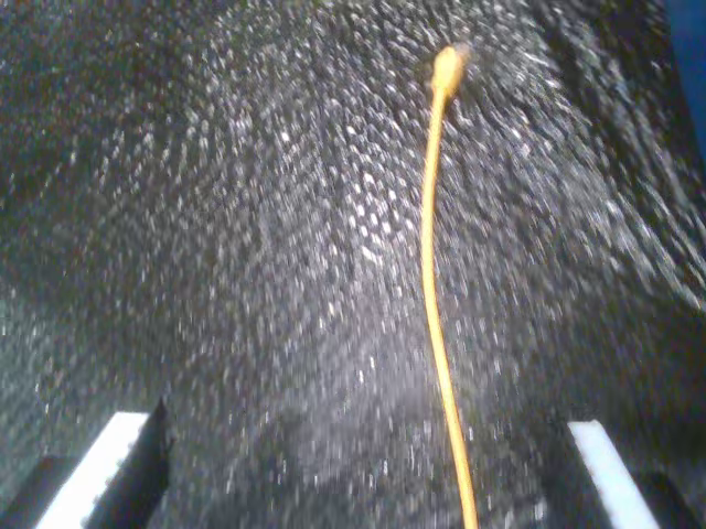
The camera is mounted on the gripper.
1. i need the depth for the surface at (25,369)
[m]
around 0.362 m
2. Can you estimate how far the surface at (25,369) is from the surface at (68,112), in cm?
around 15.4 cm
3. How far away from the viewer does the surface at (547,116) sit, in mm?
around 384 mm
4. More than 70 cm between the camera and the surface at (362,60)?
no
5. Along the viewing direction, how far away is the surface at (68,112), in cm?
around 40.7 cm
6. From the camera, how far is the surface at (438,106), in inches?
around 15.4 in
